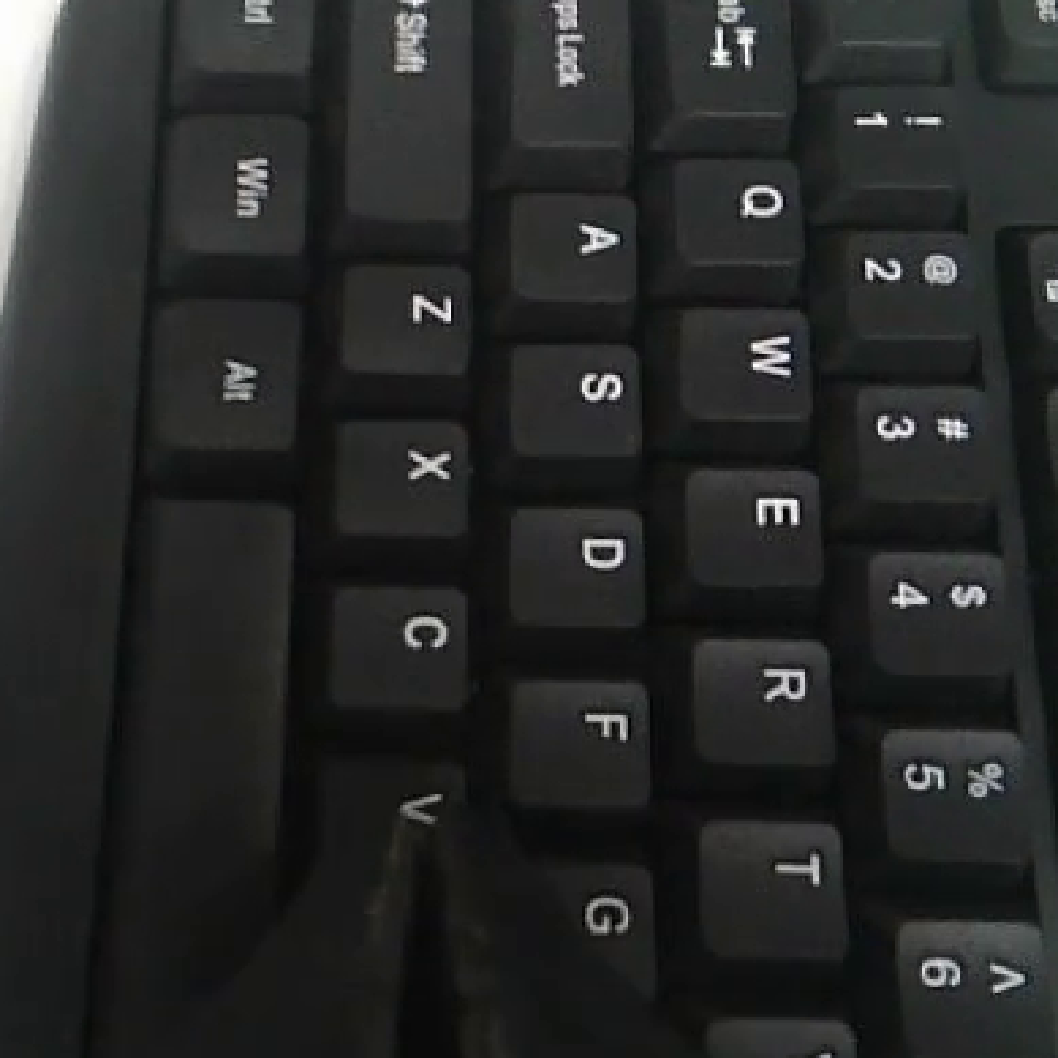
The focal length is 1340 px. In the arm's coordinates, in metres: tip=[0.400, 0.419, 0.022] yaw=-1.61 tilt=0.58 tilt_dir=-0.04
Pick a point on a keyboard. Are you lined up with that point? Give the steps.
Keyboard: at (670, 436)
Going straight down, the gripper lands at: (418, 969)
Gap right in the picture ≈ 0.027 m
Gap up in the picture ≈ 0.056 m
Picture right, in the arm's axes = (cos(yaw), sin(yaw)) = (cos(-1.61), sin(-1.61)) = (-0.039, -0.999)
Picture up, in the arm's axes = (-sin(yaw), cos(yaw)) = (0.999, -0.039)
Move = gap right × picture right + gap up × picture up = 0.027 × (-0.039, -0.999) + 0.056 × (0.999, -0.039) = (0.055, -0.029) m
New position = tip + move = (0.400, 0.419) + (0.055, -0.029) = (0.455, 0.390) m
Distance to move = √(0.055² + (-0.029)²) = 0.062 m
Lined up (within 0.02 m)? 0.062 ≥ 0.02, so no
